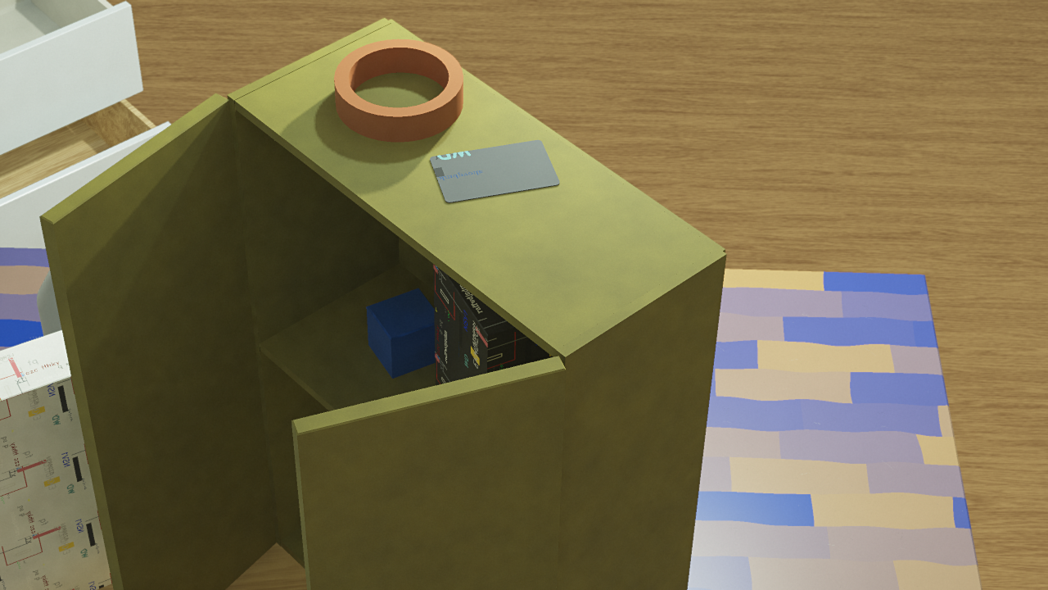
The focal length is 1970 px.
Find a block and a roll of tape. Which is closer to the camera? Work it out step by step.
Block: at (402, 332), depth ≈ 162.6 cm
Roll of tape: at (399, 118), depth ≈ 145.5 cm
Depths: 145.5 < 162.6
Closer to the camera: roll of tape
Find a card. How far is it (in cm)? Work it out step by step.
Pixel: (494, 171)
Endpoints: (438, 180), (550, 162)
Span in the image = √((550 − 438)² + (180 − 162)²) = 113 px
True span ≈ 8.5 cm
Distance = focal length × true span / span in the image = 1970 × 8.5 / 113 = 148.2 cm
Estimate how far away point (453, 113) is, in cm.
148.3
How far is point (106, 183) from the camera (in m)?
1.429
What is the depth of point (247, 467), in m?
1.761
